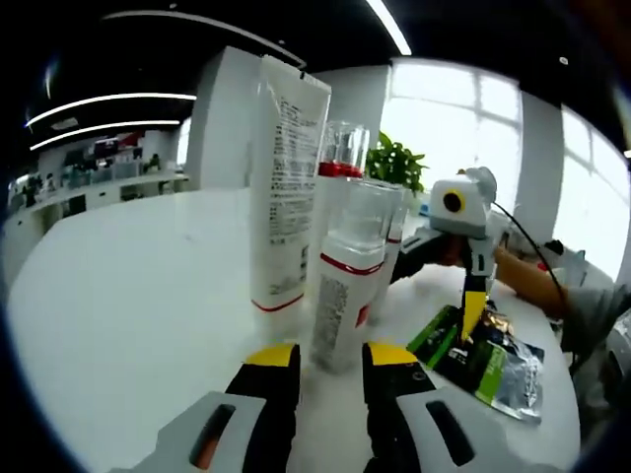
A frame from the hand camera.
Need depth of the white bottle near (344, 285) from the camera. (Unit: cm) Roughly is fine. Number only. 10
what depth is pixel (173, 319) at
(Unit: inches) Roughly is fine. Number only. 5
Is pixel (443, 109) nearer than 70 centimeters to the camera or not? no
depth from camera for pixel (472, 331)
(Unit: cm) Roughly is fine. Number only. 17
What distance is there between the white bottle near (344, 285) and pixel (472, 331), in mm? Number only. 177
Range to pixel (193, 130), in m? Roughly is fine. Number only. 2.09
